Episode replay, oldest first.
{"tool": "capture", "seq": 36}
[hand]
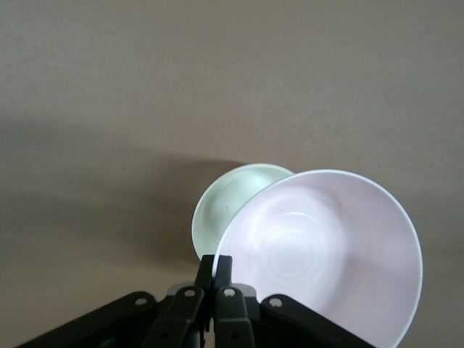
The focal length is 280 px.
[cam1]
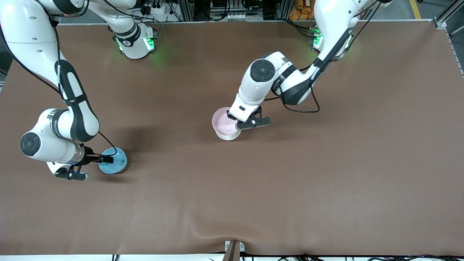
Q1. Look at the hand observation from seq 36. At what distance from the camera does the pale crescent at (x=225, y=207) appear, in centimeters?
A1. about 27.6 cm

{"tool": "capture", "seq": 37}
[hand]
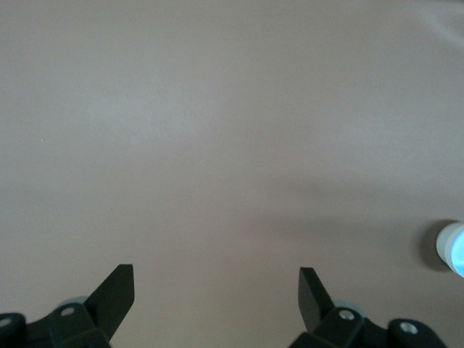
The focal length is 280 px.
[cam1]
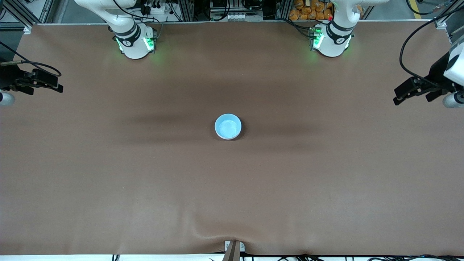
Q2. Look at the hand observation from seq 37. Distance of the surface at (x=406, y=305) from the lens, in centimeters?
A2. about 63.4 cm

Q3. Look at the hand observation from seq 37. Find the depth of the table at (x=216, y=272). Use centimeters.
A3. about 62.7 cm

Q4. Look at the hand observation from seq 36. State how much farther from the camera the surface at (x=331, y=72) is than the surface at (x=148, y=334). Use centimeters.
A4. about 20.1 cm

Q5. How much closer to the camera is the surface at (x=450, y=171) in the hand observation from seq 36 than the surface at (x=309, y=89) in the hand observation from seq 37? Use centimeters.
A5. 25.6 cm

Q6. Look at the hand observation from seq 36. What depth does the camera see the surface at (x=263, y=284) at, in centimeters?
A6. about 18.7 cm

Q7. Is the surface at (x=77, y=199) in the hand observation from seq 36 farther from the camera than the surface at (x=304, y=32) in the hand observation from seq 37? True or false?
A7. false

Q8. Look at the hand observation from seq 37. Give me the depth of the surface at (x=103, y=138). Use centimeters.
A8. about 59.7 cm

